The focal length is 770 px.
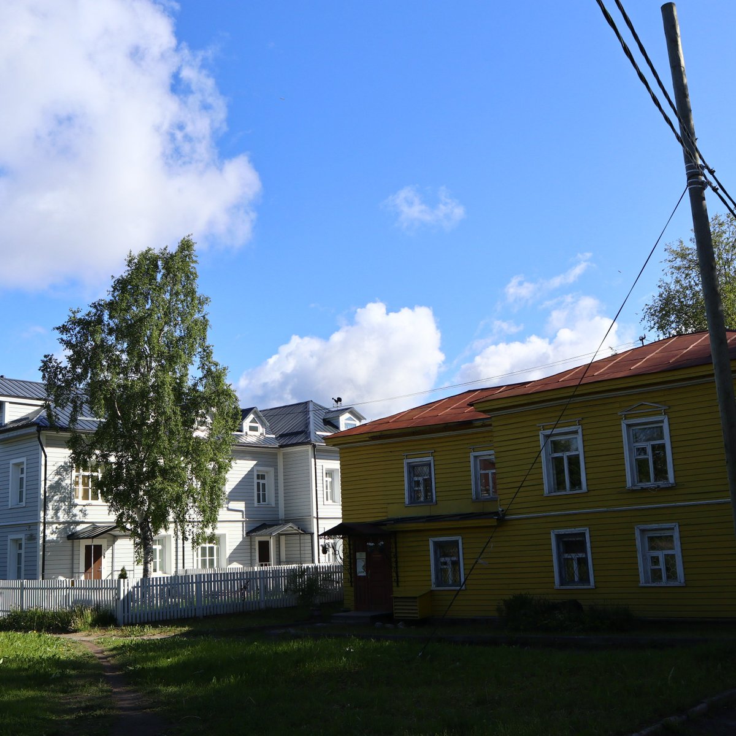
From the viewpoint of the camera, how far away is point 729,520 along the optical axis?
1745 centimetres

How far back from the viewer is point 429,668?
12.7 m

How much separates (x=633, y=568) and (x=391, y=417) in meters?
10.3

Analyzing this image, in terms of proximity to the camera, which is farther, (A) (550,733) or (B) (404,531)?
(B) (404,531)

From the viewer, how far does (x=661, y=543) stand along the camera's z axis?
1841 cm

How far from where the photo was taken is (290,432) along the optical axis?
41188mm

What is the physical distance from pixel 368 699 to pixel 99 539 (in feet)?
79.5

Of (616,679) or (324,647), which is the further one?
(324,647)

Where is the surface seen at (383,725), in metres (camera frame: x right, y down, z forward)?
(0.19, 4.24, 9.09)

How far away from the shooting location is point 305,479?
39.1m

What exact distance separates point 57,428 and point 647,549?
21.6m

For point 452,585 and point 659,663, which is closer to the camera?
point 659,663

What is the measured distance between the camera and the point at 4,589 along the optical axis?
26.6 m

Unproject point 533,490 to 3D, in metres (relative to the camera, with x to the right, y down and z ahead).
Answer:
(4.43, 3.27, 20.50)

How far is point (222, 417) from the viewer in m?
27.7

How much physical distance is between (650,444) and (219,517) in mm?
23151

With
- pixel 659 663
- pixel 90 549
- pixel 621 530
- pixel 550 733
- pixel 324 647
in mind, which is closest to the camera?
pixel 550 733

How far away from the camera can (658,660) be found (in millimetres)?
12445

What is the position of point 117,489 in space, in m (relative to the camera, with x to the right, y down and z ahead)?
(-8.61, 4.16, 26.34)

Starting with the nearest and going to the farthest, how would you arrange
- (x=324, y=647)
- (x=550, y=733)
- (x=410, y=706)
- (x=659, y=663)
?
(x=550, y=733) → (x=410, y=706) → (x=659, y=663) → (x=324, y=647)

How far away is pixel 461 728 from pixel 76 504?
86.3 ft

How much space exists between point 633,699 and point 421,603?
12.5 meters

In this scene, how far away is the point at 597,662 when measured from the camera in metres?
12.5
